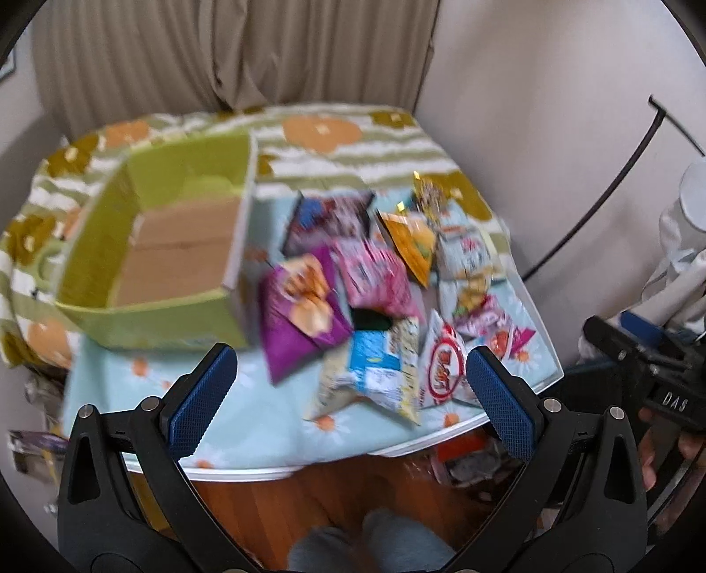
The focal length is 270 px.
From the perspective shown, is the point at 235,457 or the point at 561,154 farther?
the point at 561,154

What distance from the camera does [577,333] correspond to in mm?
623

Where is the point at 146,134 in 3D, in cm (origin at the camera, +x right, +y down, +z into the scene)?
(-93.7, -62.7, 85.2)

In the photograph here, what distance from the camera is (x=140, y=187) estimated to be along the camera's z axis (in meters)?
0.39

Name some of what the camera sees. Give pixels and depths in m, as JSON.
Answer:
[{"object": "light blue daisy cloth", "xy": [247, 423], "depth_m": 0.262}, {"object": "orange bag", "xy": [410, 246], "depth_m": 0.377}, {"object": "pink bag", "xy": [375, 277], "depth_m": 0.320}, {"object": "purple bag", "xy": [300, 318], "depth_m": 0.293}]

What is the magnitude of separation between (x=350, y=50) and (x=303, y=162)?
2.521 ft

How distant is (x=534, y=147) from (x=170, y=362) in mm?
1115

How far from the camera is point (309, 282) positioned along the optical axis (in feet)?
1.03

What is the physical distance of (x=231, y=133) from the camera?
1.336 ft

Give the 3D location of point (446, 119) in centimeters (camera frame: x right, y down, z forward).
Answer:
(47.1, -75.2, 112.8)

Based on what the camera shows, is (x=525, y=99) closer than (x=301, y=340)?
No

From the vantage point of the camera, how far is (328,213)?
15.87 inches

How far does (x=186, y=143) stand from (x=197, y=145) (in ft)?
0.07

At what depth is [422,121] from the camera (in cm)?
131.8

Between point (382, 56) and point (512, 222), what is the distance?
107.0cm

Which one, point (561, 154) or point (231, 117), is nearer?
point (561, 154)

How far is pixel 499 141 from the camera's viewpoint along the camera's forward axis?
0.85 meters

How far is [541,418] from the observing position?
2.41 inches
